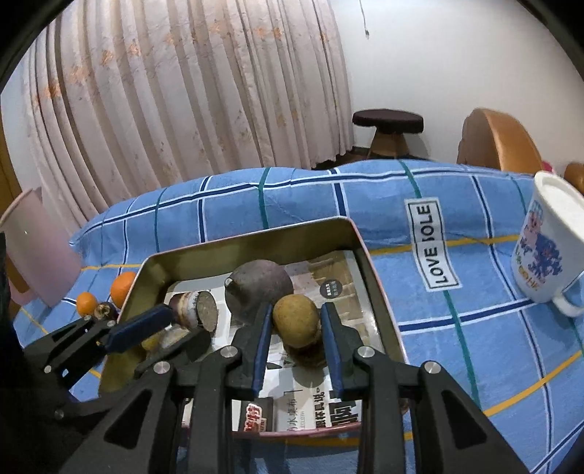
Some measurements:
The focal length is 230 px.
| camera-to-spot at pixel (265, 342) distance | 8.9 centimetres |
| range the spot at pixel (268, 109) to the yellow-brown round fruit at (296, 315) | 147.2 centimetres |
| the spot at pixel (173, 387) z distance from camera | 6.0 centimetres |
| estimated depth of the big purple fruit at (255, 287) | 13.9 centimetres |
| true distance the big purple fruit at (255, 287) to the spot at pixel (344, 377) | 8.4 centimetres |
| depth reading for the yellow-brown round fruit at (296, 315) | 11.1 centimetres |
